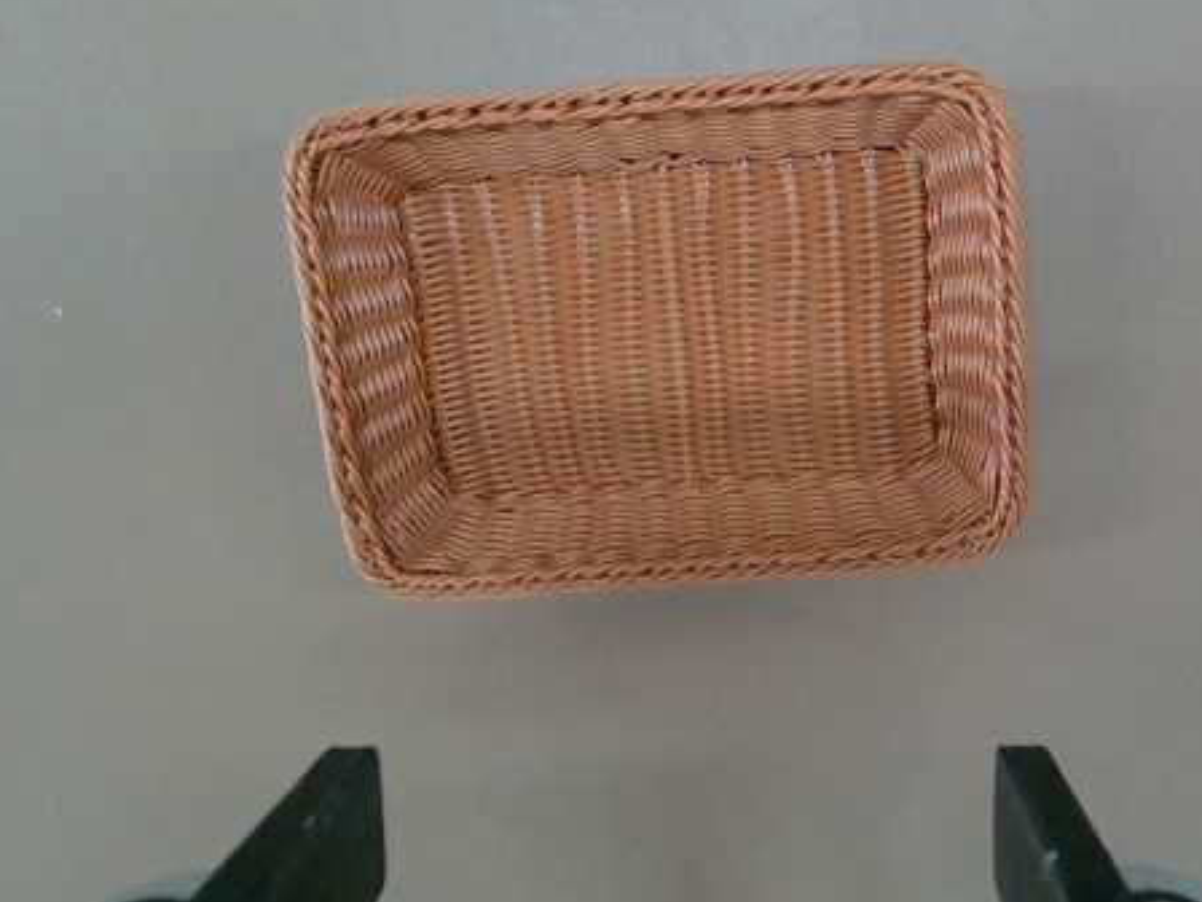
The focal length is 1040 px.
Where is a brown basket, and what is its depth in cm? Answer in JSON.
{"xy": [645, 331], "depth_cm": 54.8}
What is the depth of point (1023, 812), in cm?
13.2
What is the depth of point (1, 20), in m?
0.522
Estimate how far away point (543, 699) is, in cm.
58.8
